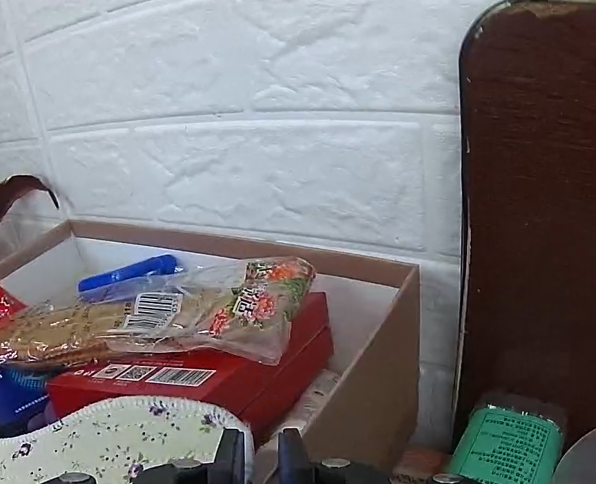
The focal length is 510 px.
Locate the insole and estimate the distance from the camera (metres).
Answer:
[83,449], 0.172 metres

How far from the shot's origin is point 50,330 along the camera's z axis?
0.852 ft

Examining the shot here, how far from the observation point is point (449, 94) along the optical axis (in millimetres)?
230

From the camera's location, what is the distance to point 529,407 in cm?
24.6

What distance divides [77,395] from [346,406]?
12.9 centimetres

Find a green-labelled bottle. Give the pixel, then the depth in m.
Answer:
[505, 449], 0.220 m

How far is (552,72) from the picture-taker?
7.39 inches

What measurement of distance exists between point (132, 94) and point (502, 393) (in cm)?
29.1

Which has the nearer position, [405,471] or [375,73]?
[375,73]

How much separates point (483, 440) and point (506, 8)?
0.199m

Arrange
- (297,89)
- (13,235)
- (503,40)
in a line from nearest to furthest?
(503,40)
(297,89)
(13,235)

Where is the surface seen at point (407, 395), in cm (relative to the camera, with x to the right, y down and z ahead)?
(6.4, 8.7, 28.3)

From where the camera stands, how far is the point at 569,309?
225 mm

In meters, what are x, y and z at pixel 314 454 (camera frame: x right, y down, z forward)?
(0.007, 0.078, 0.178)

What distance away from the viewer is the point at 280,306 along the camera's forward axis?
0.715ft

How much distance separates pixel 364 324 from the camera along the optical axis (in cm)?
30.2

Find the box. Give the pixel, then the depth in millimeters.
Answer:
[381,380], 237 millimeters

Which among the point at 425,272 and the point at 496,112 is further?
the point at 425,272

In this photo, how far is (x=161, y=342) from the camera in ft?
0.739

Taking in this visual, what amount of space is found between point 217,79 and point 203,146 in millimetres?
46
